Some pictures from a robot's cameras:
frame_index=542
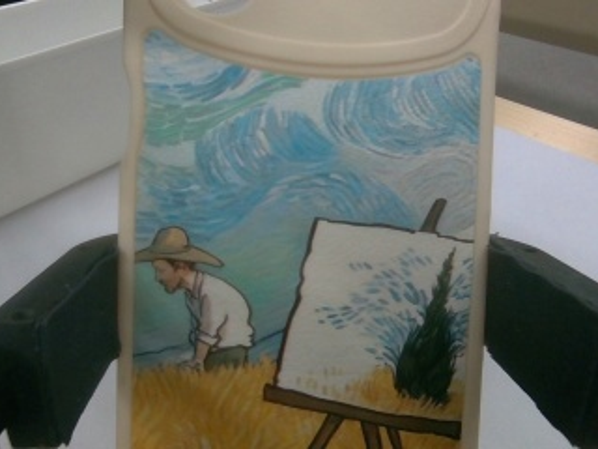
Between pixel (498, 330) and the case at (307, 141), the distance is 0.053 meters.
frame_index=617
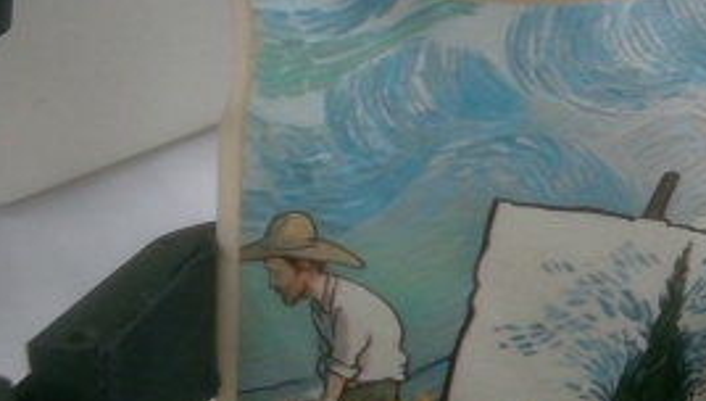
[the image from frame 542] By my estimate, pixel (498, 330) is 0.084 meters from the camera.
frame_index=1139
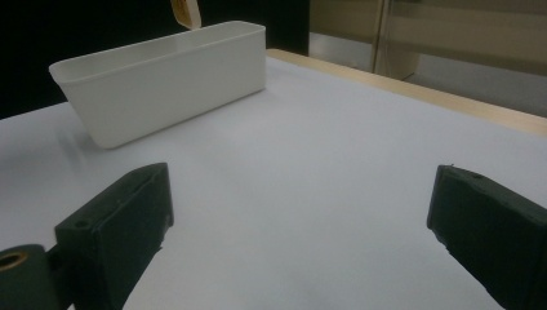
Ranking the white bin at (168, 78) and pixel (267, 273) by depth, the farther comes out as the white bin at (168, 78).
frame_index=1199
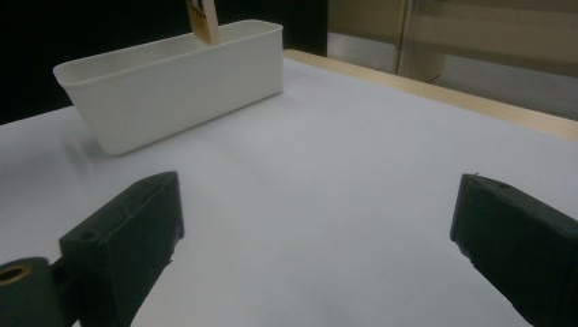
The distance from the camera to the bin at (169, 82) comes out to 0.344 meters.
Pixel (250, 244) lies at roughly 0.239 meters from the camera.
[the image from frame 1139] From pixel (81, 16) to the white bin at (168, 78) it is 0.625 meters.
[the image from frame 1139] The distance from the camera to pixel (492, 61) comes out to 1.368 meters.
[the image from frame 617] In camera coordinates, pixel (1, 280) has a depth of 0.242 meters.
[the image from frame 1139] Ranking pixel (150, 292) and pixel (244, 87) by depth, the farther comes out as pixel (244, 87).
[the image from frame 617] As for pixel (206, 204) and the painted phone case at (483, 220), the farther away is pixel (206, 204).
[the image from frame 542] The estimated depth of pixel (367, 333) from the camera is 0.078 meters.
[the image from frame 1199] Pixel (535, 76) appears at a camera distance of 2.044 meters.
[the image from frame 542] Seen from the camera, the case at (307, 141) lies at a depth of 0.076 meters.
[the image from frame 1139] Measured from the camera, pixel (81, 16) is 0.754 meters away.
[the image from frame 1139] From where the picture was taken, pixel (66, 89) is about 0.298 meters away.
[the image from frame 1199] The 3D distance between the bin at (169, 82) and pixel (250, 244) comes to 0.220 meters.
